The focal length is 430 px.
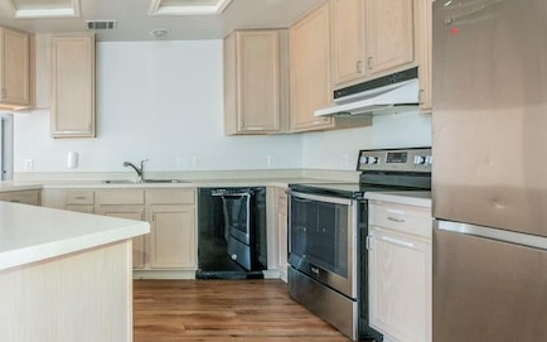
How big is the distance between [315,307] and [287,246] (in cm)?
71

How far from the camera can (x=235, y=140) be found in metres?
4.57

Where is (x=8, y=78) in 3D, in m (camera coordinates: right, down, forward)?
(-2.48, -0.86, 3.88)

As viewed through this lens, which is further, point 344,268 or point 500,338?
point 344,268

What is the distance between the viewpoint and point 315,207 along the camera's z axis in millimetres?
3044

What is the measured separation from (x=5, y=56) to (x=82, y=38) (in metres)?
0.71

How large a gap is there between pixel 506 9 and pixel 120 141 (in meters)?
3.75

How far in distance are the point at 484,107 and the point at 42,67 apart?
401cm

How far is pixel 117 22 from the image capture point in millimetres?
3860

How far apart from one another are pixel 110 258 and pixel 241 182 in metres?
2.93

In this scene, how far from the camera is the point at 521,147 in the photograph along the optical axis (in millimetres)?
1405

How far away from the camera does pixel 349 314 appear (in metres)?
2.64

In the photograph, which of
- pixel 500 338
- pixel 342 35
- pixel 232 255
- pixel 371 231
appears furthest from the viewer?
pixel 232 255

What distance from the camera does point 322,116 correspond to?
3.48 m

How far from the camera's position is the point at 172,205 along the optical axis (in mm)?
3936

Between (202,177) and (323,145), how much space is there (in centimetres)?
129

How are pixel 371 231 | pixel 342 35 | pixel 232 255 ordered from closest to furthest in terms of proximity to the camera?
pixel 371 231, pixel 342 35, pixel 232 255

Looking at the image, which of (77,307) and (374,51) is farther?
(374,51)

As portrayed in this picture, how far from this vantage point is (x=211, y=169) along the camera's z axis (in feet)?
14.9

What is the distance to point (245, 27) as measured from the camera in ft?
13.7

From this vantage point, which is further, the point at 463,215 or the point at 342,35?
the point at 342,35

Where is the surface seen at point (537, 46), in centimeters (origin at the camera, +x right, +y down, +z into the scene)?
(77, -37, 137)

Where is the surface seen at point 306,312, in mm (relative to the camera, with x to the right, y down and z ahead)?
(235, 1018, 3103)
